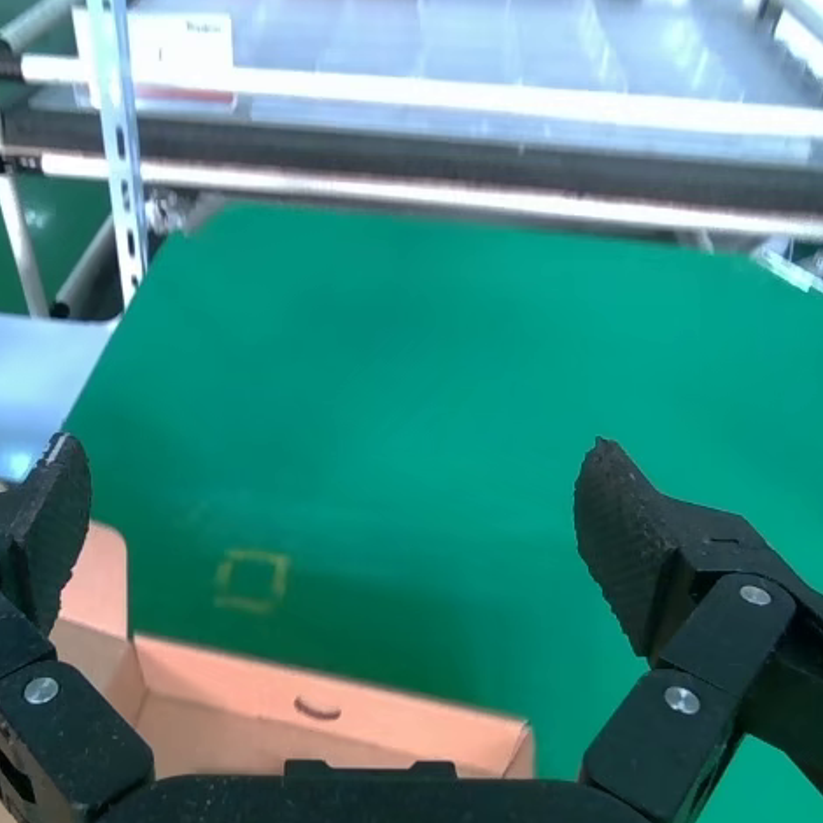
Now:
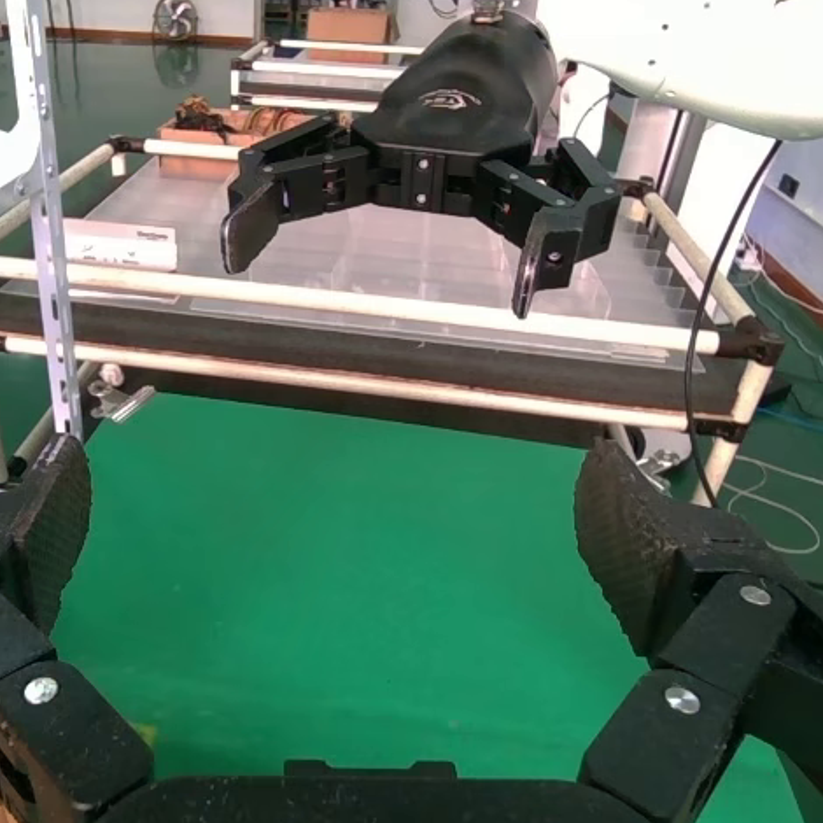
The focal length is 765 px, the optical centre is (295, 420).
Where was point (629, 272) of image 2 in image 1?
[751, 64]
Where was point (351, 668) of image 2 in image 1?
[504, 488]
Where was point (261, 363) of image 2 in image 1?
[336, 175]
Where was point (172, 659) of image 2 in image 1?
[293, 482]
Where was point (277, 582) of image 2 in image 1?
[402, 397]
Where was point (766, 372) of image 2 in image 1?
out of view
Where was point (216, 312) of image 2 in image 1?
[281, 121]
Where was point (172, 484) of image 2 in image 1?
[262, 295]
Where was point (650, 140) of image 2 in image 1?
out of view
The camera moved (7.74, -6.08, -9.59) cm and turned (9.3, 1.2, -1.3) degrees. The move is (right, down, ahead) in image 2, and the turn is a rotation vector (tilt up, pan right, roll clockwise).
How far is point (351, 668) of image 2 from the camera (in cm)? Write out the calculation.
Match in image 1: (504, 488)
Lens distortion: small
Corrected for the turn = (504, 488) rotated by (-9.3, -1.2, 1.3) degrees = (490, 620)
Shift in x = 490 - 351 = 139 px
Pixels from centre = 490 - 295 = 195 px
Depth = (focal length * move right - pixels from centre * move ahead) / shift = (765 * 7.74 - 195 * (-9.59)) / 139 = (5921.1 - (-1870.05)) / 139 = 7791.15 / 139 = 56.1 cm
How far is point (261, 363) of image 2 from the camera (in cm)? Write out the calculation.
Match in image 1: (336, 175)
Lens distortion: small
Corrected for the turn = (336, 175) rotated by (-9.3, -1.2, 1.3) degrees = (323, 307)
Shift in x = 323 - 261 = 62 px
Pixels from centre = 323 - 295 = 28 px
Depth = (focal length * move right - pixels from centre * move ahead) / shift = (765 * 7.74 - 28 * (-9.59)) / 62 = (5921.1 - (-268.52)) / 62 = 6189.62 / 62 = 99.8 cm
